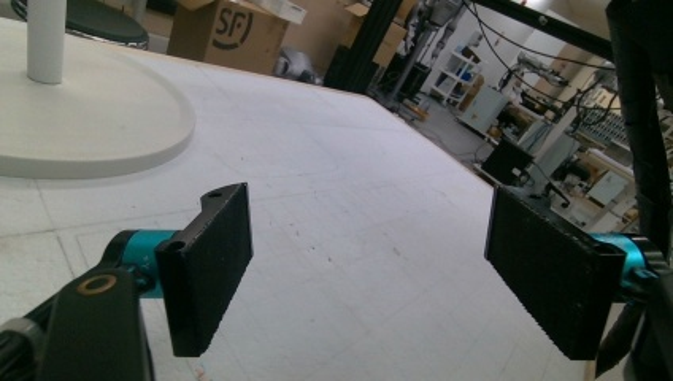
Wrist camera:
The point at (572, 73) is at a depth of 149.4 in.
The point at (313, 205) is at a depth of 11.7 in.
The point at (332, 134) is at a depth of 18.1 in.
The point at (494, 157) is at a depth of 106.5 in.
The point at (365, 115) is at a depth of 24.1 in.
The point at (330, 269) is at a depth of 9.5 in.
